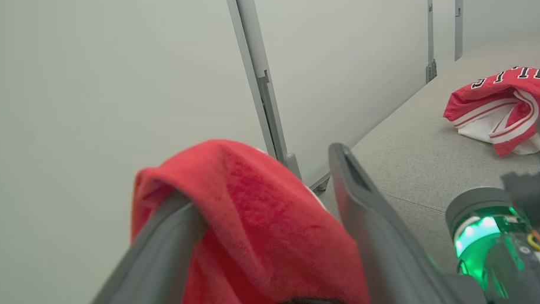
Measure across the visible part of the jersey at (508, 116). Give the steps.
True size: about 12.7 cm
Opposite edges: (505, 70), (511, 153)
Size in the image = sqrt((511 - 505)^2 + (153 - 70)^2) = 83 px
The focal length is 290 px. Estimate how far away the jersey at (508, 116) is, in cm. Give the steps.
Distance from the camera = focal length * true size / size in the image = 290 * 12.7 / 83 = 44.4 cm
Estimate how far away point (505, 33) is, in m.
1.24
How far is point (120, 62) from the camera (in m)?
0.51
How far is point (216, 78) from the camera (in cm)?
64.9
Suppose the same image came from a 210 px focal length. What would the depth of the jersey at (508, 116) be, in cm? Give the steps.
Distance from the camera = focal length * true size / size in the image = 210 * 12.7 / 83 = 32.1 cm
